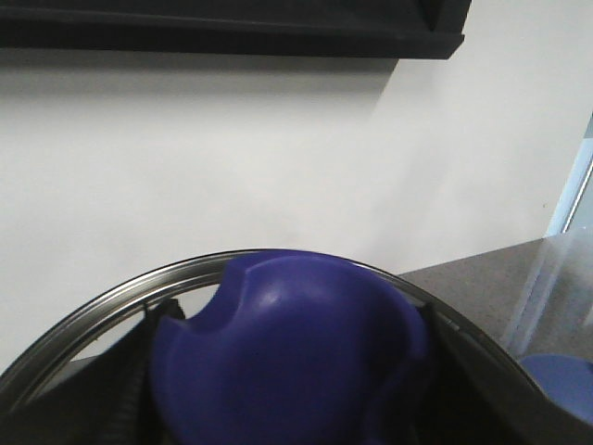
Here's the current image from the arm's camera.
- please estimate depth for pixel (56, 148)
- Around 351 mm
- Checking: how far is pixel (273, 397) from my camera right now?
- Around 98 mm
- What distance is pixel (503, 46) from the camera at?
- Around 538 mm
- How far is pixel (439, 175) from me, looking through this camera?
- Around 581 mm
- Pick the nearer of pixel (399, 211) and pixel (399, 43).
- Pixel (399, 43)
